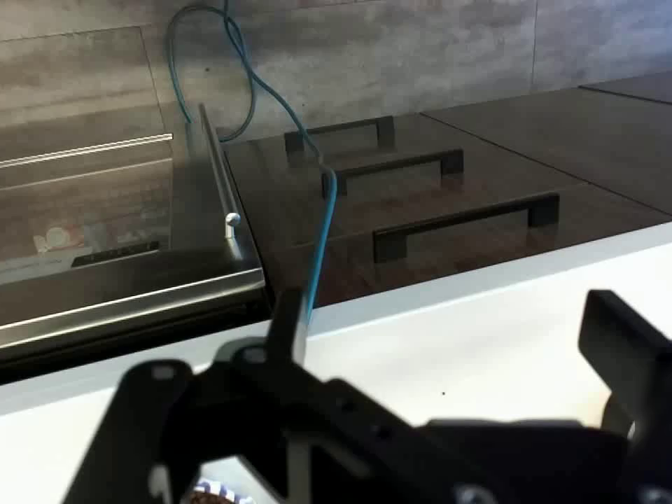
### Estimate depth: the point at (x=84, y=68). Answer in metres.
1.264 m, roughly.

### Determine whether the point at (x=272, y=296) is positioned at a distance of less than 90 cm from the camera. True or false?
true

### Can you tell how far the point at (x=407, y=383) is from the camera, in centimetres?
The camera is 45.4 cm from the point at (x=407, y=383).

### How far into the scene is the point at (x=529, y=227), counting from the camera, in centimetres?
The depth is 61.0 cm.

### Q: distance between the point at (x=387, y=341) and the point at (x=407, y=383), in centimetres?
Just about 5.4 cm.

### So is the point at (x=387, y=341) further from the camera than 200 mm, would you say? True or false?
true

